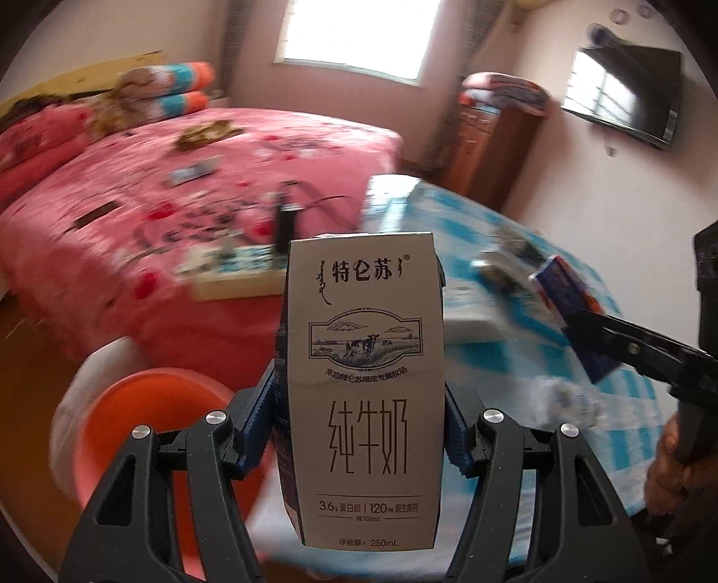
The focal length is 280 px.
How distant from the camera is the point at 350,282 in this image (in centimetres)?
9.1

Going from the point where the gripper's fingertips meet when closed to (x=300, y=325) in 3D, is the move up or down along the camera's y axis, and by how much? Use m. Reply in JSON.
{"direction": "up", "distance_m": 0.024}

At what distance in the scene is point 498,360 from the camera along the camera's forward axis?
230mm

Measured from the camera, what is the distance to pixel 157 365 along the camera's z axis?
0.313 meters

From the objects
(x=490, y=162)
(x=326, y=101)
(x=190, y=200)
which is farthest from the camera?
(x=326, y=101)

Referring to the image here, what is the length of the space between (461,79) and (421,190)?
2377 mm

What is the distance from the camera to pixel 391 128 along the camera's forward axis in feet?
7.646

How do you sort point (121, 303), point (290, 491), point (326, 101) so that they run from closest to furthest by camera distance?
point (290, 491) → point (121, 303) → point (326, 101)

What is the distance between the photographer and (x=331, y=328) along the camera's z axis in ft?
0.289

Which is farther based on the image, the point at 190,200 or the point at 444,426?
the point at 190,200

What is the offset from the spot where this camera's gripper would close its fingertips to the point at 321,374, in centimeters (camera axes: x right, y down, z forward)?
(-1.0, -0.9, -4.6)

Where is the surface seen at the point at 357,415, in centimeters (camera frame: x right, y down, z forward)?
(0.1, 3.9, 8.2)

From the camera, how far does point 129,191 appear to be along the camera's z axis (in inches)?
20.43

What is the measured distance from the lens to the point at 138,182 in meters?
0.558

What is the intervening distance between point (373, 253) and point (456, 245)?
307 millimetres

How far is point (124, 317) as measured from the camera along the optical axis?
0.303m

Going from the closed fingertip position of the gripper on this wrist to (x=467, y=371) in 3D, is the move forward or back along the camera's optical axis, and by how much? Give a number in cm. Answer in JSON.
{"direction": "forward", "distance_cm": 8.3}

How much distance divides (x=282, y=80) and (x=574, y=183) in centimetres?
265.7

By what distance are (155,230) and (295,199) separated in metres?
0.309

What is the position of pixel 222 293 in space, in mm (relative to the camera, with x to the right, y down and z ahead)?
(-167, 1, 320)

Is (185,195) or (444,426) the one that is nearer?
(444,426)

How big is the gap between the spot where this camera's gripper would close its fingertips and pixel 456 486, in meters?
0.116

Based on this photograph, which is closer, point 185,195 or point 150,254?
point 150,254

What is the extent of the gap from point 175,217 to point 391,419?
0.577 metres

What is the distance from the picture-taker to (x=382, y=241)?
0.092 meters

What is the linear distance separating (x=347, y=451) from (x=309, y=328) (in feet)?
0.142

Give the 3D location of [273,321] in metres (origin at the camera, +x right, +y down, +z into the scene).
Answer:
(-0.100, 0.035, 0.326)
